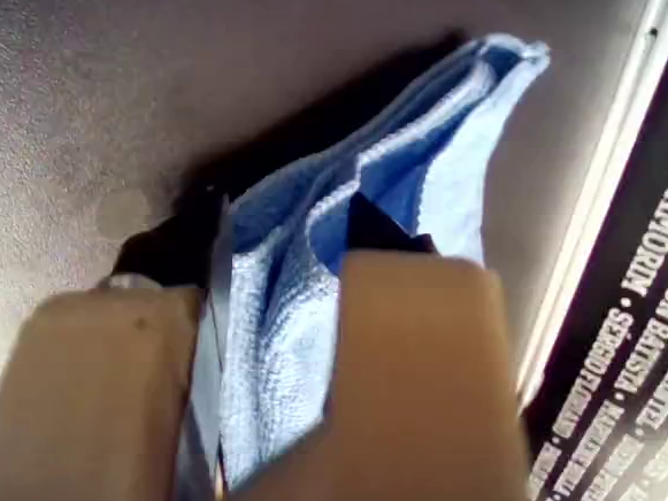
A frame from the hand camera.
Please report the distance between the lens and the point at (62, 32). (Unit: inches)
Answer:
6 in
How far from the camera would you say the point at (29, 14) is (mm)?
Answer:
155 mm
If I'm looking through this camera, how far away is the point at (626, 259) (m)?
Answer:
0.68 m
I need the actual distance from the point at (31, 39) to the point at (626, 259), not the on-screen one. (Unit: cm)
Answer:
66 cm
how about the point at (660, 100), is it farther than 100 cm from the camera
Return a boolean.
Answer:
False
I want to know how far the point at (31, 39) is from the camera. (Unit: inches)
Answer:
6 in
